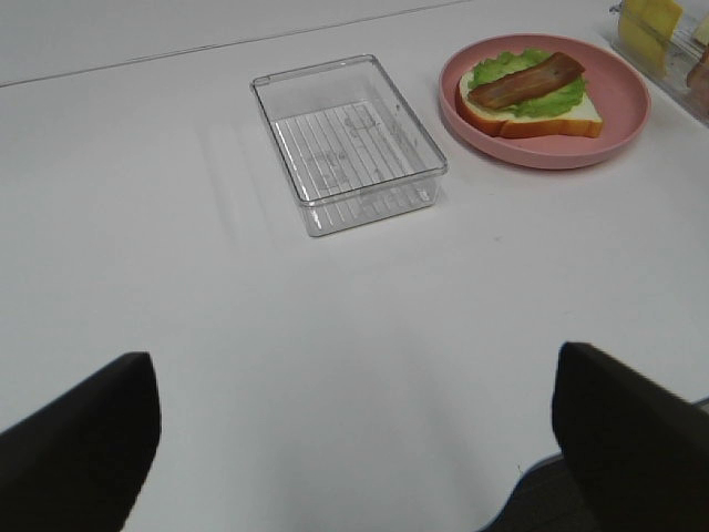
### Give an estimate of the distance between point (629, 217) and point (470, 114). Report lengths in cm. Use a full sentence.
The straight-line distance between point (629, 217) and point (470, 114) is 17.9 cm.

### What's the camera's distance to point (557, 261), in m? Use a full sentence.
The depth of point (557, 261) is 0.455 m.

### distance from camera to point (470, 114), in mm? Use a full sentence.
The camera is separated from point (470, 114) by 554 mm.

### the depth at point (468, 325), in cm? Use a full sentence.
The depth of point (468, 325) is 41.6 cm.

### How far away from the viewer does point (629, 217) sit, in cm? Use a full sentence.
The camera is separated from point (629, 217) by 48.5 cm.

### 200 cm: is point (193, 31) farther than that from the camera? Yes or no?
no

